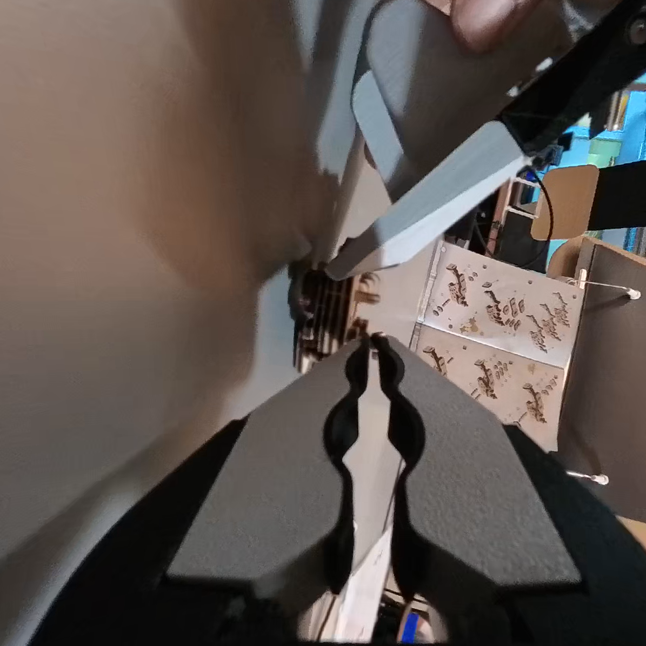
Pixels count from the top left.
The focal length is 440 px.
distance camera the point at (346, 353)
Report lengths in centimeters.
11.9 centimeters

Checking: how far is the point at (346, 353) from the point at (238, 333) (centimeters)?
3.6 centimeters

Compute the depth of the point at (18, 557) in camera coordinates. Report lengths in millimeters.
81 millimeters

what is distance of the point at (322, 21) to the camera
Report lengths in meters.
0.150 meters

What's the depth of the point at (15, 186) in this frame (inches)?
2.9 inches

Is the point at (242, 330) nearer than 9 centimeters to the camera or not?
No

